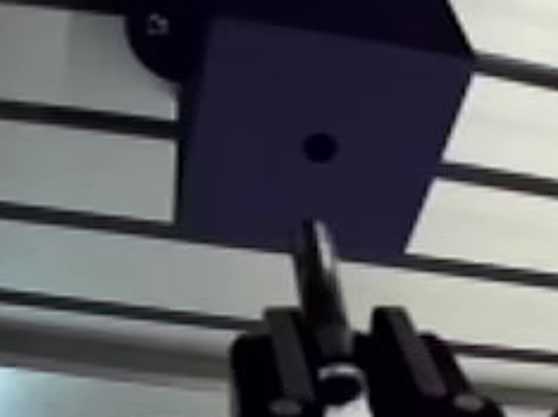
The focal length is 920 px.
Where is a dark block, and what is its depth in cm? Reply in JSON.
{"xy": [327, 84], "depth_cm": 24.5}
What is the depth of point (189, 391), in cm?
42.5
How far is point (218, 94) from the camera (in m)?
0.249
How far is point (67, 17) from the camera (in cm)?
31.1
